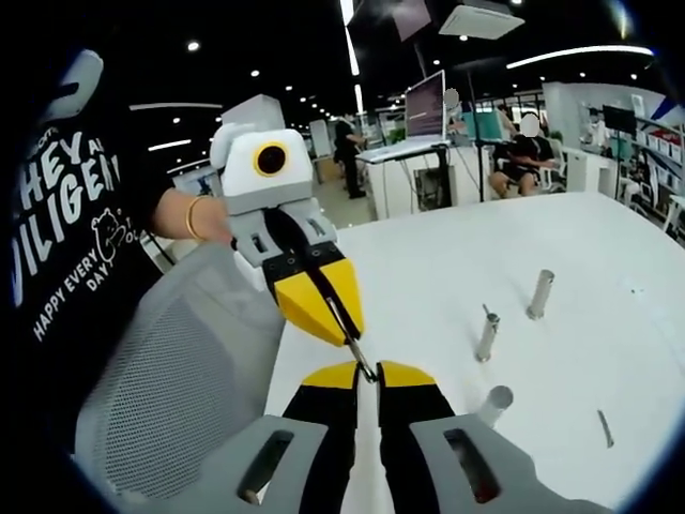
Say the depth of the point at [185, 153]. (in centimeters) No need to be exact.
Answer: 366 cm
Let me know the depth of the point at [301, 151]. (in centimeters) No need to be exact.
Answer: 16 cm
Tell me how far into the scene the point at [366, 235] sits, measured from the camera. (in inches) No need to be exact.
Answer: 21 in
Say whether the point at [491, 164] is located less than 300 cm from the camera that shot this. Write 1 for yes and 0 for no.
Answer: 1
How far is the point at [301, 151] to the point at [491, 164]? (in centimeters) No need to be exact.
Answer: 253 cm
